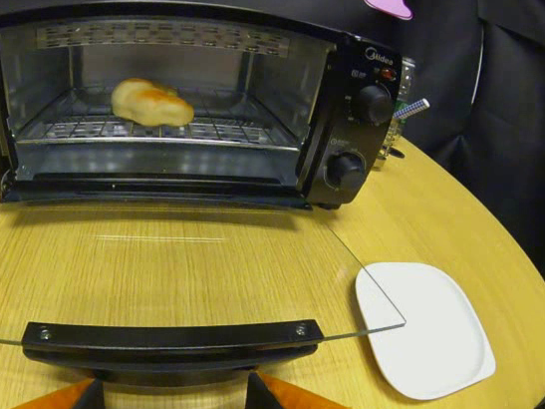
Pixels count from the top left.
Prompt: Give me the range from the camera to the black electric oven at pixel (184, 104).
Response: 24 centimeters

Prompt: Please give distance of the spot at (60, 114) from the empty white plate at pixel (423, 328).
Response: 41 centimeters

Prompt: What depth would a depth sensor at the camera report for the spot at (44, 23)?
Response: 13 centimeters

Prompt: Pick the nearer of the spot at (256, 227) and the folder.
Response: Can't see any folder

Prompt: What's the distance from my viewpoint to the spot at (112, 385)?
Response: 12 centimeters

